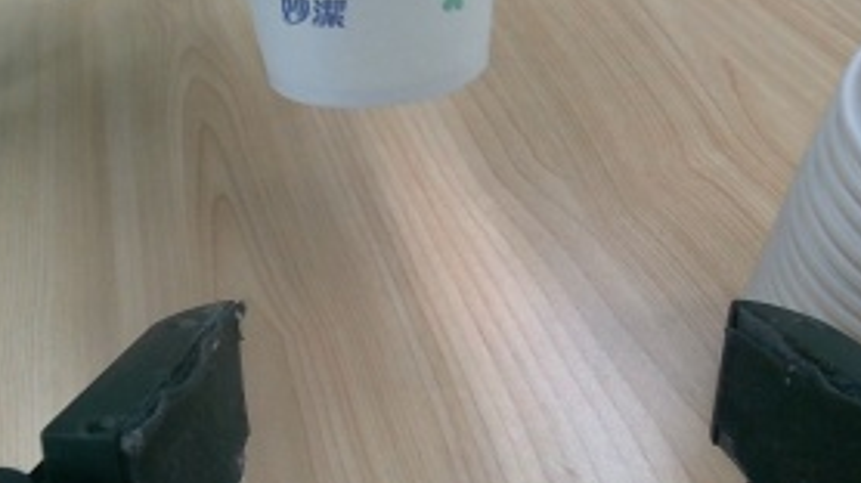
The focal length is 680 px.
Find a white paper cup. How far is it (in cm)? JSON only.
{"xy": [370, 4], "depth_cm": 13.2}
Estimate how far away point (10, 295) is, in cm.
26.5
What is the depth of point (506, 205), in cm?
26.0
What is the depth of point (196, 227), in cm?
27.4
